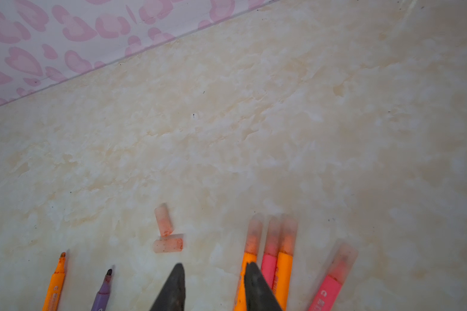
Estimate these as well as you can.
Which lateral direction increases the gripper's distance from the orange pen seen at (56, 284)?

right

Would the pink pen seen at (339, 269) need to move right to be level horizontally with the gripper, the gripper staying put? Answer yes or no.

no

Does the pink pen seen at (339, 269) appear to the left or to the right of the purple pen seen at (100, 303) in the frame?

right

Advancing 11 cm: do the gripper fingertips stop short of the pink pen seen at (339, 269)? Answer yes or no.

no

